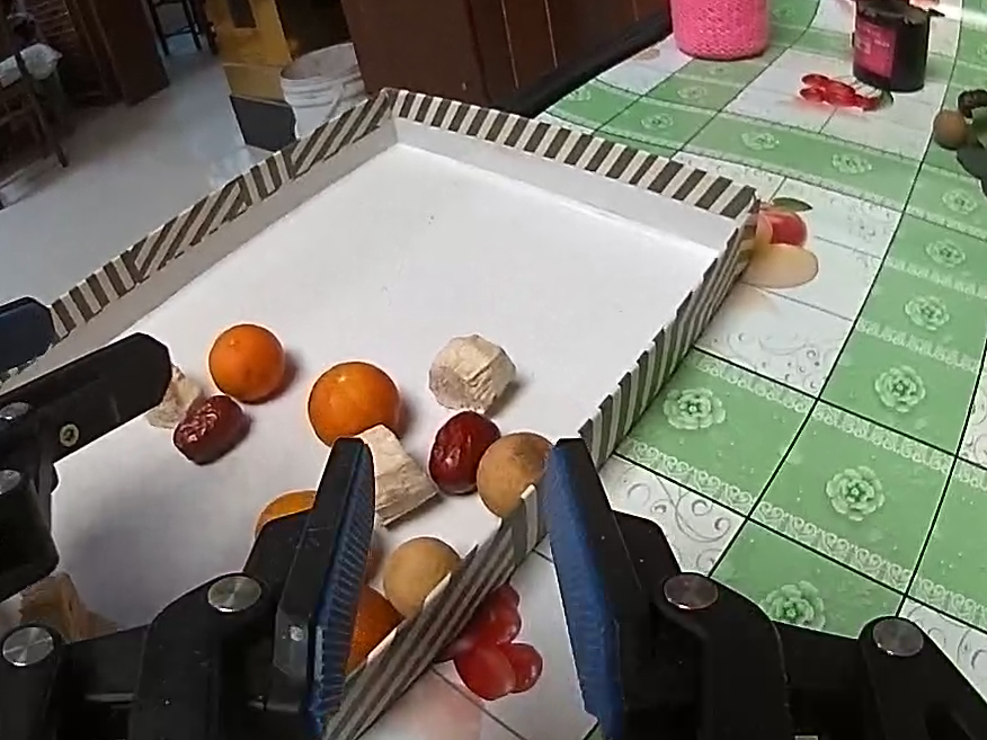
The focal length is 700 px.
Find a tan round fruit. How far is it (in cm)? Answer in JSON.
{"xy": [513, 458], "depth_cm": 20.2}
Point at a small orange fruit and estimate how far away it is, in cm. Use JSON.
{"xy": [245, 357], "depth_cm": 25.8}
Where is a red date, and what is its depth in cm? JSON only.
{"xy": [213, 422], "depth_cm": 24.6}
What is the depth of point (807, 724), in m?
0.063
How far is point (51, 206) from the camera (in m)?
2.486
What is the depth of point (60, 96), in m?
2.955
